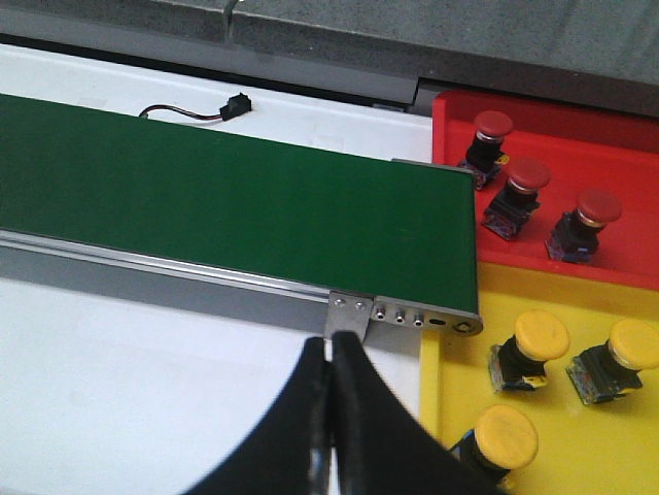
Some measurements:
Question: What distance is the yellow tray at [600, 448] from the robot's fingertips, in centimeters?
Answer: 35.7 cm.

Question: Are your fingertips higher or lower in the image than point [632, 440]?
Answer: Higher.

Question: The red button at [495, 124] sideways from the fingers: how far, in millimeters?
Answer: Right by 159 mm.

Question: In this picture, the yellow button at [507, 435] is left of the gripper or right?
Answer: Right.

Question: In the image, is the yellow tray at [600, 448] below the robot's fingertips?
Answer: Yes.

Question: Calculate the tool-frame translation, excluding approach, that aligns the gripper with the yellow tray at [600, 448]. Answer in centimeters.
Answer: Right by 20.0 cm and down by 21.2 cm.

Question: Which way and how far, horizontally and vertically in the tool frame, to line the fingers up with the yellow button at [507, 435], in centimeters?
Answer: Right by 10.4 cm and down by 14.9 cm.

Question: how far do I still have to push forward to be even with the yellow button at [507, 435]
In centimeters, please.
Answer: 14.8 cm.

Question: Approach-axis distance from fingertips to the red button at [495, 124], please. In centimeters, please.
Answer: 40.7 cm.

